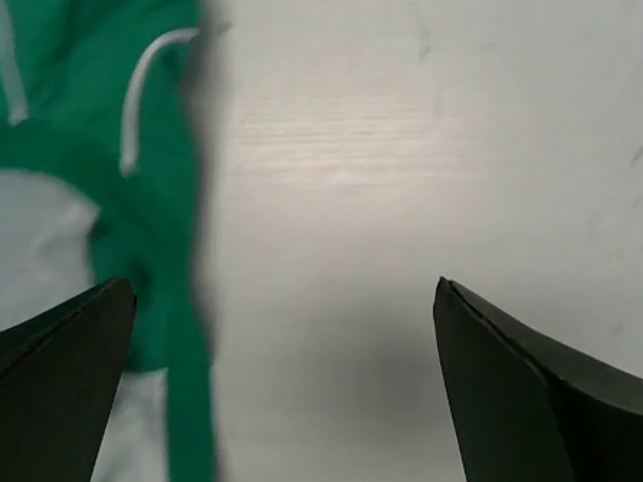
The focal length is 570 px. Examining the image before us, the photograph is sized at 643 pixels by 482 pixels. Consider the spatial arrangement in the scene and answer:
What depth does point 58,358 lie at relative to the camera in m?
0.104

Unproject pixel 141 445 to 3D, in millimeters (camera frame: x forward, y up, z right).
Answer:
(312, -114, -100)

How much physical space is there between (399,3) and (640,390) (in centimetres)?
26.8

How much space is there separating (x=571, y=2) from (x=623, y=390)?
27.2 centimetres

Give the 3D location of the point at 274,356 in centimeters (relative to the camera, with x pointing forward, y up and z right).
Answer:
(31.8, -6.5, -2.7)

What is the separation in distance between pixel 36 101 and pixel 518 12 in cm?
26.5

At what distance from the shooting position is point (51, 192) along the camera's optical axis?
0.988ft

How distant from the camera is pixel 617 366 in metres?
0.297

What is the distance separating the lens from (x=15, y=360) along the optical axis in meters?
0.089

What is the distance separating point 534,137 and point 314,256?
0.133 meters

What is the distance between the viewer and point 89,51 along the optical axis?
30.5 centimetres

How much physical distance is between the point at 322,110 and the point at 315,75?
20 mm

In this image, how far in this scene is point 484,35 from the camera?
0.298 metres

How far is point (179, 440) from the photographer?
31.2 centimetres

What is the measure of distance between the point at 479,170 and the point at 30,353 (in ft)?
0.830

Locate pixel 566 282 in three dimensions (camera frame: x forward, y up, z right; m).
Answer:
(0.298, -0.022, 0.128)

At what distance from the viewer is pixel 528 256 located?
30.0 cm

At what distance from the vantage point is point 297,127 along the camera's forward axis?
0.312 m
